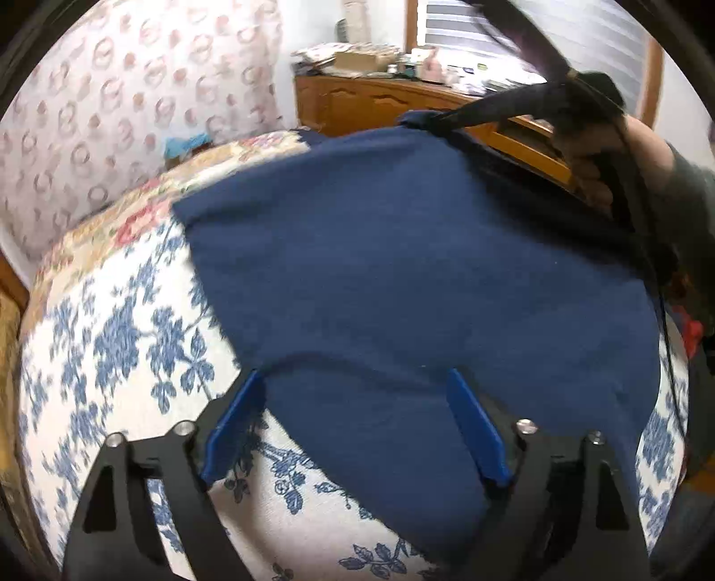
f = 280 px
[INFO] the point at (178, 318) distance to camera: 5.8 inches
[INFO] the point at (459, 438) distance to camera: 3.8 inches
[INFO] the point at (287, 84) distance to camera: 61.4 inches
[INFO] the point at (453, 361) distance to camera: 4.7 inches
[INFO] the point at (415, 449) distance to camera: 3.8 inches
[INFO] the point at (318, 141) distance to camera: 42.3 inches
